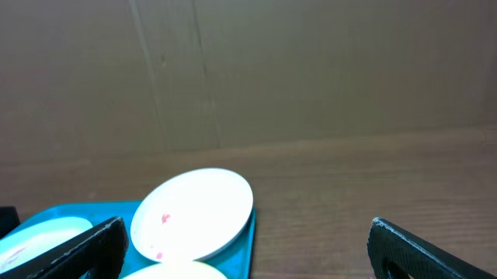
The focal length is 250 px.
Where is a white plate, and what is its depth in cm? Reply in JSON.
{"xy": [194, 211], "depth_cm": 41.2}
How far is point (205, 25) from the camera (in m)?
0.556
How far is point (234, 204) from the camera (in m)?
0.393
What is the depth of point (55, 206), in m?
0.471
